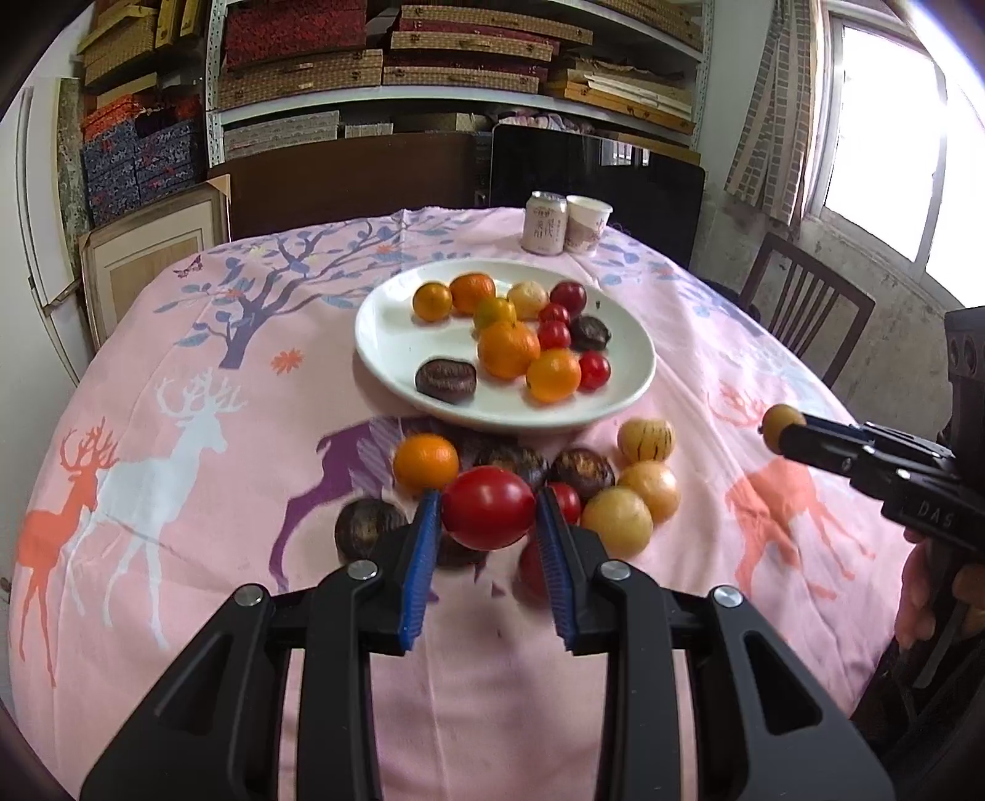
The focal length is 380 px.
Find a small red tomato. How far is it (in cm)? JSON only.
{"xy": [596, 371], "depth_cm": 28.2}
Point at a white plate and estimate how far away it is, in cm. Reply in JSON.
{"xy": [394, 343], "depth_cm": 31.2}
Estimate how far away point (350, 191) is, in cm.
101.6
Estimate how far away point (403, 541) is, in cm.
9.2
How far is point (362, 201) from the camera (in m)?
1.051
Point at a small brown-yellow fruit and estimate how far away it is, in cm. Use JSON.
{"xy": [651, 479], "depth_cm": 20.7}
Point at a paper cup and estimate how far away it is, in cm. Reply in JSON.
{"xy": [586, 212], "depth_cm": 49.9}
